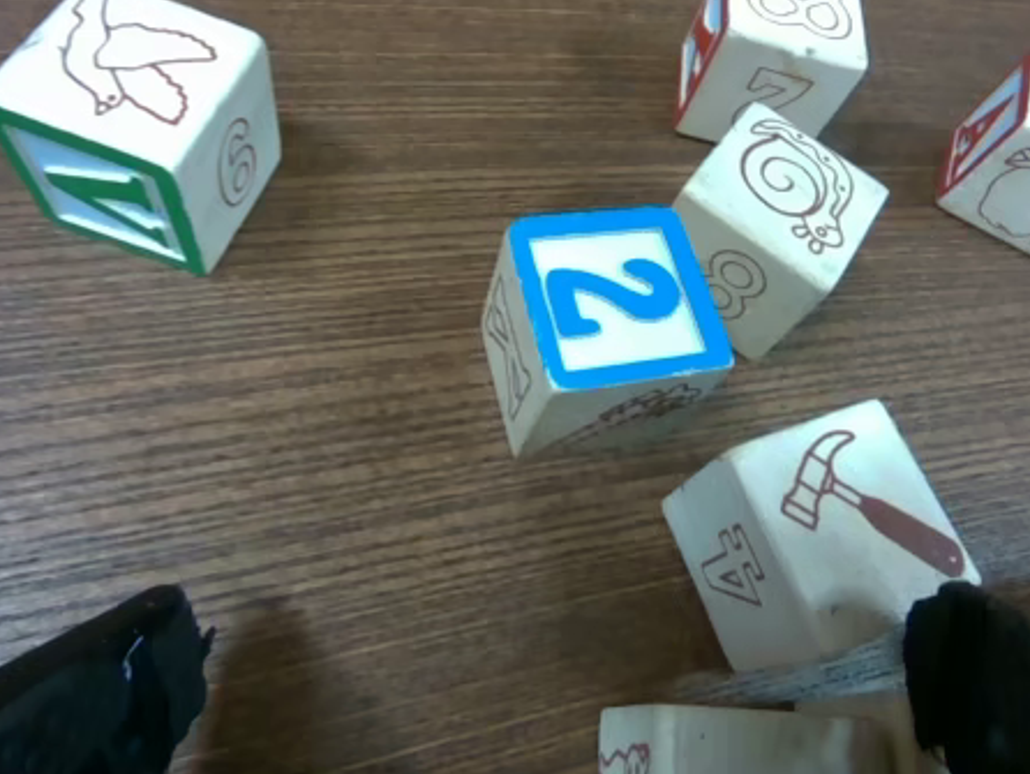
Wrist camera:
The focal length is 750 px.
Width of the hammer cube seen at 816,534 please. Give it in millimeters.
40 mm.
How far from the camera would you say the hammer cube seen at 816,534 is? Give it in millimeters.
104 mm.
